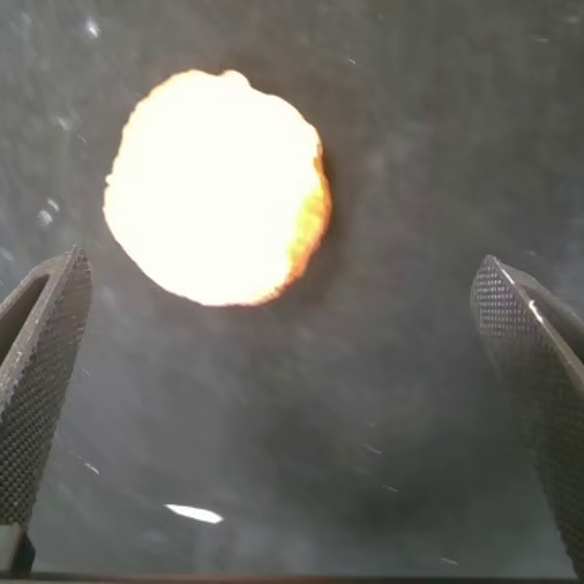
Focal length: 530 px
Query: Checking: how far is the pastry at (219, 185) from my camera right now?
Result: 159 millimeters
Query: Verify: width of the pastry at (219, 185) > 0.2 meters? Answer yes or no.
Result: no
